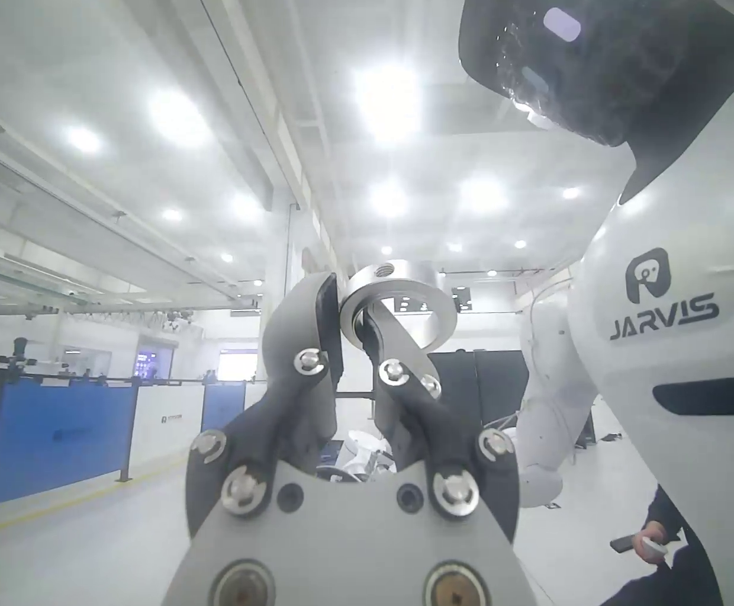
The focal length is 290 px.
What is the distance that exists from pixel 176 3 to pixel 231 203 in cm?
291.4

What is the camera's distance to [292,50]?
3645 millimetres

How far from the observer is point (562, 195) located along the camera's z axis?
5.85 meters

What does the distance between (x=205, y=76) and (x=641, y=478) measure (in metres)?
7.22

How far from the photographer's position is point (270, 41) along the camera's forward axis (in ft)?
11.55

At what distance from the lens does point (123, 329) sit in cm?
594.3

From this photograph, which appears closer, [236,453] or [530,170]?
[236,453]

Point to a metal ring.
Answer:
(402, 306)

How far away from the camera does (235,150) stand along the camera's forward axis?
14.463 ft

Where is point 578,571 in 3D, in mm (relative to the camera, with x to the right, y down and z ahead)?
(1367, 1733, 1699)

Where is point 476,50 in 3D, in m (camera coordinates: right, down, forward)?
(0.121, -0.277, 0.300)

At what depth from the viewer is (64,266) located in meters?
4.80

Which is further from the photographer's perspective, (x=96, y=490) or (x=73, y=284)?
(x=73, y=284)

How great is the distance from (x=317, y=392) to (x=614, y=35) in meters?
0.32

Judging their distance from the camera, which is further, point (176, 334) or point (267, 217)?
point (176, 334)

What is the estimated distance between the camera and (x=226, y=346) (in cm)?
673.8

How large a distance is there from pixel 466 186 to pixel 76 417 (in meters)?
6.91

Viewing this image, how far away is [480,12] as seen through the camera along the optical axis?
26.7 cm
